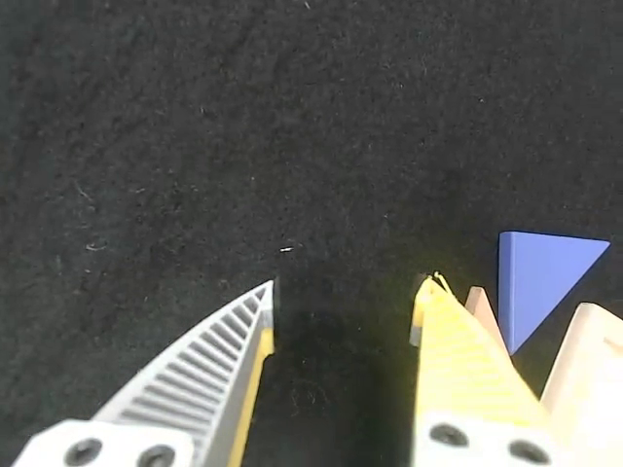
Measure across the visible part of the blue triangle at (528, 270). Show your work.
Physical size ≈ 3.2 cm
Edge pixels: (498, 244), (562, 300)
Apparent size = √((562 - 498)² + (300 - 244)²) = 85 px
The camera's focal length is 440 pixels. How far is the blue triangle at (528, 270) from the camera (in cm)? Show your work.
Distance from the camera = focal length × physical size / apparent size = 440 × 3.2 / 85 = 16.6 cm
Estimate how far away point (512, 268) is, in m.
0.170
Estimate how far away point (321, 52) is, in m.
0.168
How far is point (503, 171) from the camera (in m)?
0.181
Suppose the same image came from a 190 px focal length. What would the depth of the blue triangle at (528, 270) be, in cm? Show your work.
Distance from the camera = focal length × physical size / apparent size = 190 × 3.2 / 85 = 7.2 cm
